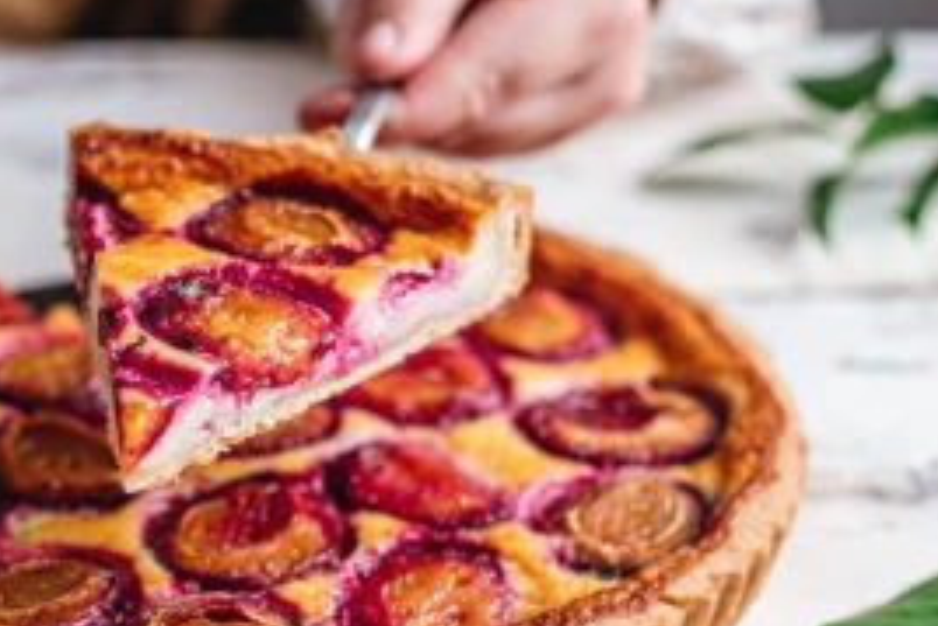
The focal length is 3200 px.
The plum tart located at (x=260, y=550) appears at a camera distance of 68.2cm.
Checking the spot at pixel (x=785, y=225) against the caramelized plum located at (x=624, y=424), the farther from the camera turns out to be the spot at pixel (x=785, y=225).
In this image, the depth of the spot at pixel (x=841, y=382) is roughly 79.5cm.
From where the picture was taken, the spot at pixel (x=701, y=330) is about 76.3cm away.
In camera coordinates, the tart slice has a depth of 70.0cm.
